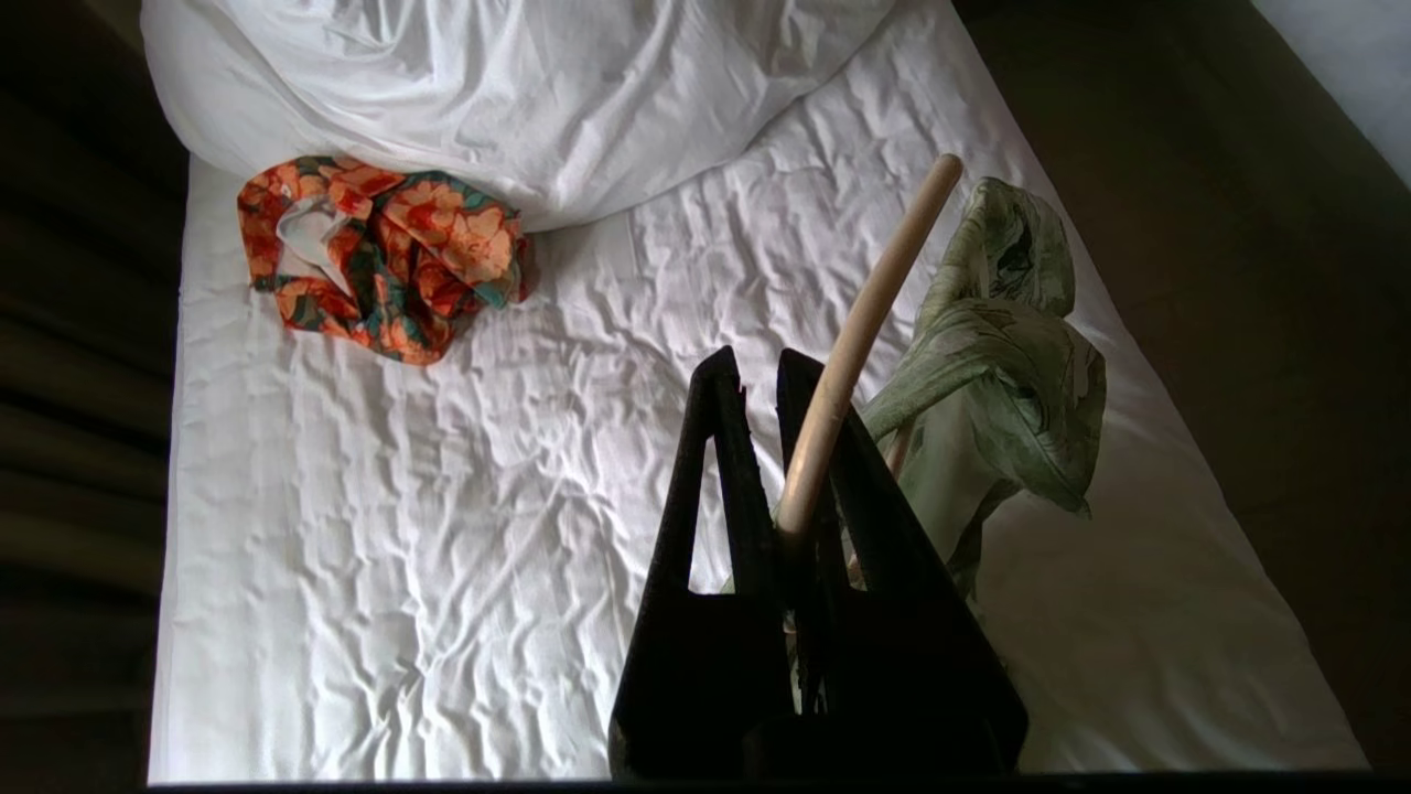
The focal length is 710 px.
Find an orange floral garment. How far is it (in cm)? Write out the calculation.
Pixel: (428, 246)
Opposite edges: (366, 346), (394, 172)
Size in pixels = sqrt((394 - 366)^2 + (346 - 172)^2) = 176 px
Physical size ≈ 22.2 cm
Depth = focal length * physical size / size in pixels = 710 * 22.2 / 176 = 89.6 cm
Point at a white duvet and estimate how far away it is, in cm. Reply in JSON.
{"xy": [419, 505], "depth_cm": 83.2}
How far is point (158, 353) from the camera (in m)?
1.583
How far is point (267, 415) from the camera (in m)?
0.921
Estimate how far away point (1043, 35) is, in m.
1.580
